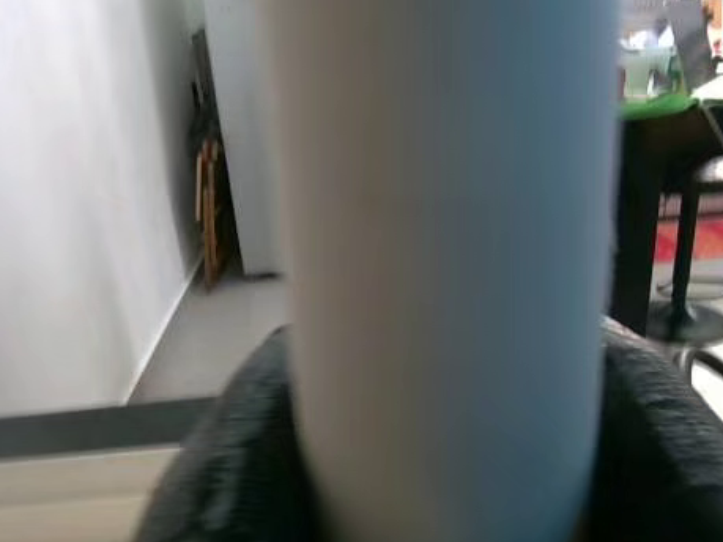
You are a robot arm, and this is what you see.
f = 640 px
distance camera the leg at x=444, y=256
Use cm. Round it. Leave out the unit.
5
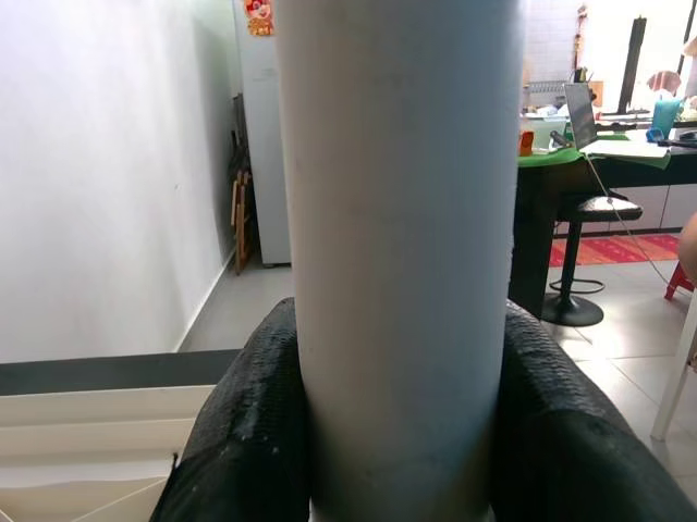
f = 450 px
distance camera the leg at x=396, y=249
Use cm. Round it. Leave out the unit.
6
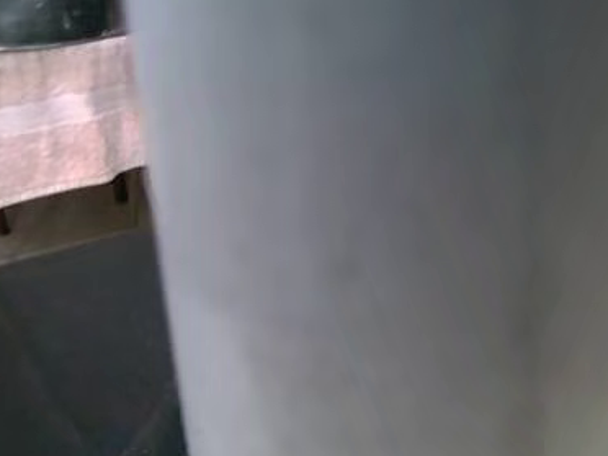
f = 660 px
distance camera the leg at x=481, y=267
Use cm. Round it. Leave out the unit.
5
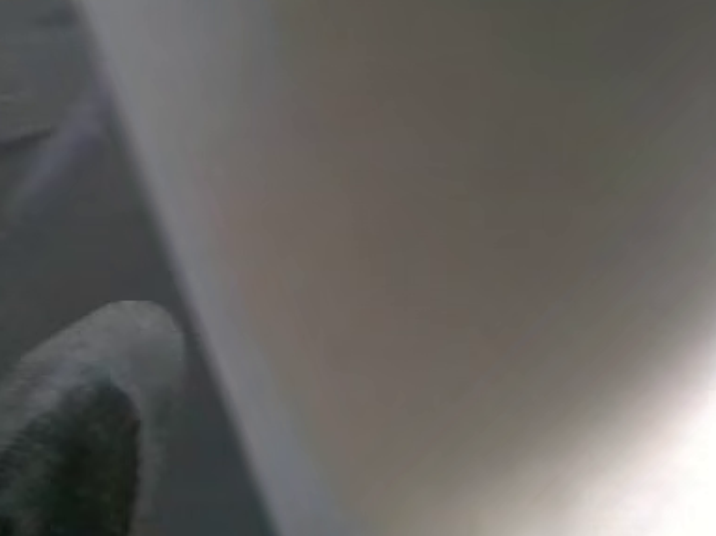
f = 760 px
distance camera the leg at x=498, y=202
Use cm. Round it. Leave out the unit.
5
